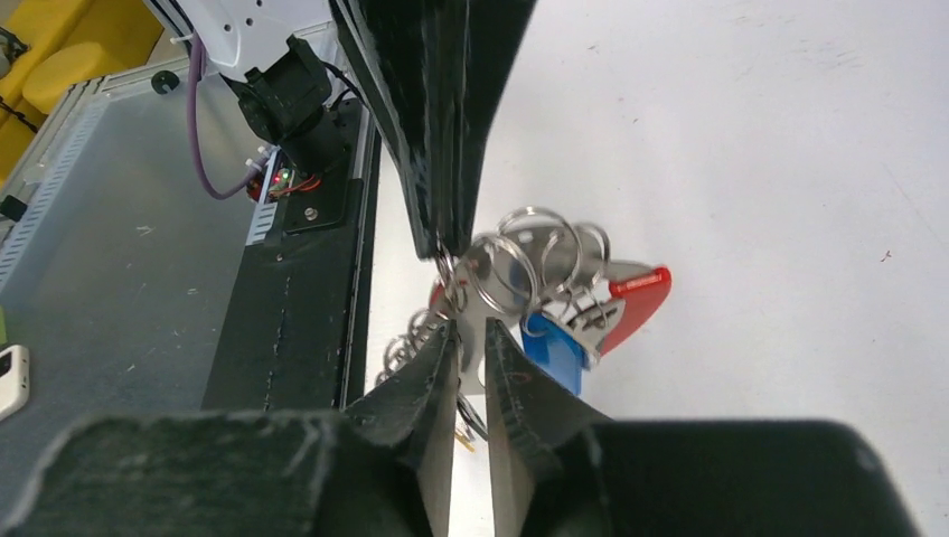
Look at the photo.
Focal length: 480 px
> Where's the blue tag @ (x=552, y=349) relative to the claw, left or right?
right
